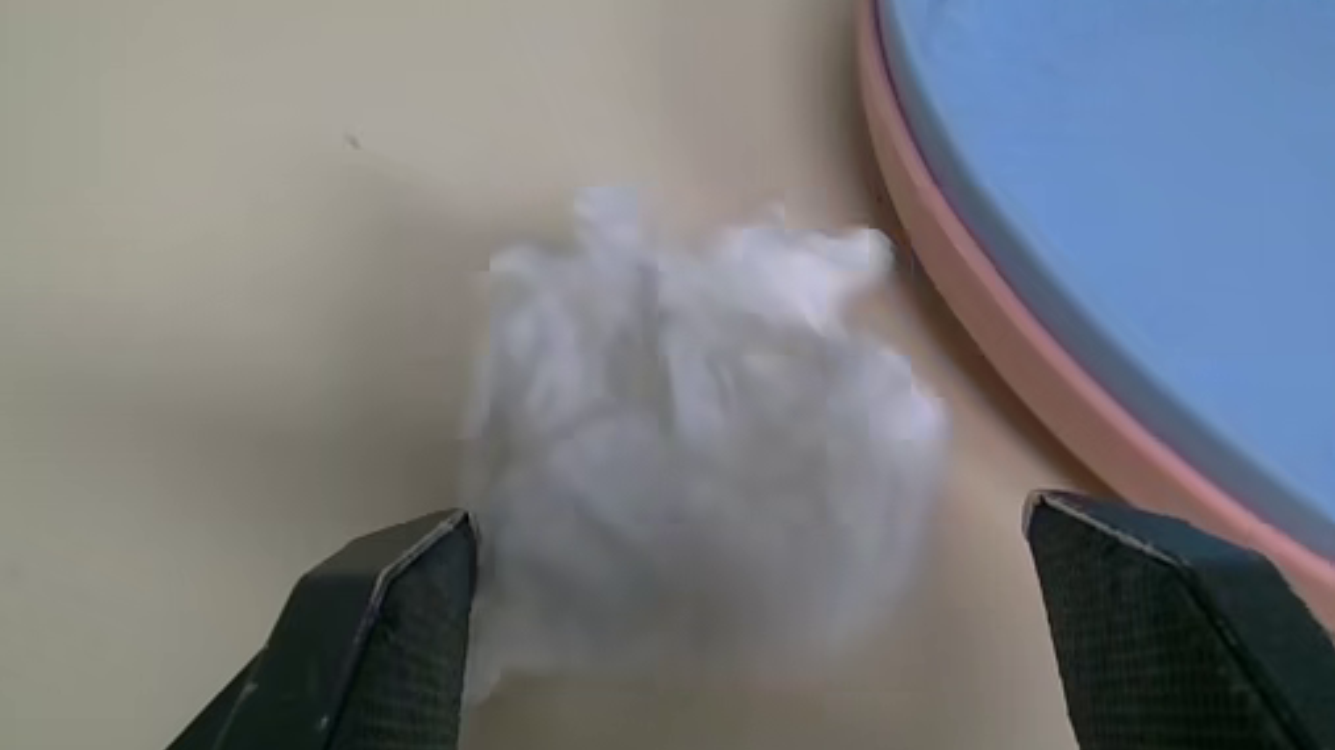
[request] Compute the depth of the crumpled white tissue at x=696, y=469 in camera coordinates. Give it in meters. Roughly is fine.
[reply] roughly 0.10 m
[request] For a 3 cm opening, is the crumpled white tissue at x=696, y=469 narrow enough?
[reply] no
